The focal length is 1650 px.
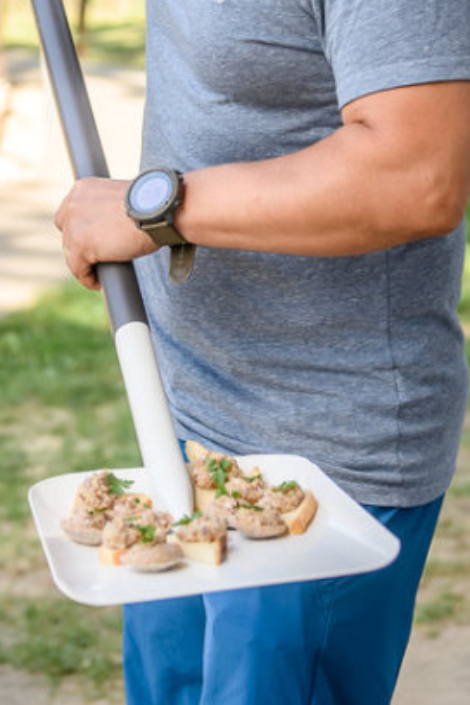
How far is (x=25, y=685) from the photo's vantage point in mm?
3912

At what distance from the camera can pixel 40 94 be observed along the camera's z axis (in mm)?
11637

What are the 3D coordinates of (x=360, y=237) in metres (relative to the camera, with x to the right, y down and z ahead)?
(0.13, -0.12, 1.68)

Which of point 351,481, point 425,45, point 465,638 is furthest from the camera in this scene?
point 465,638

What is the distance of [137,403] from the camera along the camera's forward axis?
1893mm

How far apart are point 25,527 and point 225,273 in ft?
9.57

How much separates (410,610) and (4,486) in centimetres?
313

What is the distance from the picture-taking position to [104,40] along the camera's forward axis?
2236 cm

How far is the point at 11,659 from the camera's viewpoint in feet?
13.2

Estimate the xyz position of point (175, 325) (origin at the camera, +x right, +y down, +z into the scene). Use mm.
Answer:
(-74, -34, 2073)

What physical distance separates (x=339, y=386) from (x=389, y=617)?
0.92 feet

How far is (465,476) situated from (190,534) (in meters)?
3.65

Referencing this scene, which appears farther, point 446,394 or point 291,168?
point 446,394

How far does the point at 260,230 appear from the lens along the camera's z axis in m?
1.71

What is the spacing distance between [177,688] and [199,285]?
22.6 inches

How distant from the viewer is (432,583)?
14.8 feet

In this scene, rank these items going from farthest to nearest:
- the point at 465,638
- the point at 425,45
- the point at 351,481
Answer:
the point at 465,638 → the point at 351,481 → the point at 425,45

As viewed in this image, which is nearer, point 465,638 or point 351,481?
point 351,481

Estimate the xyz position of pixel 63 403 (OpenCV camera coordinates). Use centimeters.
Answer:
(-60, 17, 582)

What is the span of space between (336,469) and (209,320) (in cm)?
24

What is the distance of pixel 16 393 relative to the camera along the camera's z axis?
19.4 feet

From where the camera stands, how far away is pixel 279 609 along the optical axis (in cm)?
190

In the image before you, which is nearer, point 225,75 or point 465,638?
point 225,75
